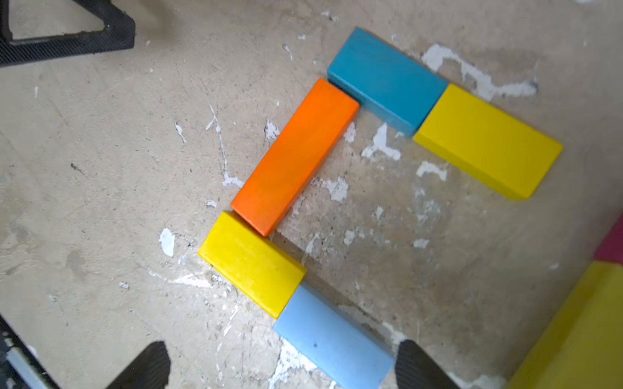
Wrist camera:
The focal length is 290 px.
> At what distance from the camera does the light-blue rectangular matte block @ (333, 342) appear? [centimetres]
15.9
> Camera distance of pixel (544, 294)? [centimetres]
16.5
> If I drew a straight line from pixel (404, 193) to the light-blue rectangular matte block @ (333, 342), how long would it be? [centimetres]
8.7
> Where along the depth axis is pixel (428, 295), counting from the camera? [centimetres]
17.0
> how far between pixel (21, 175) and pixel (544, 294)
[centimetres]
35.4
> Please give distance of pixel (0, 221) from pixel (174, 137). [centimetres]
16.0
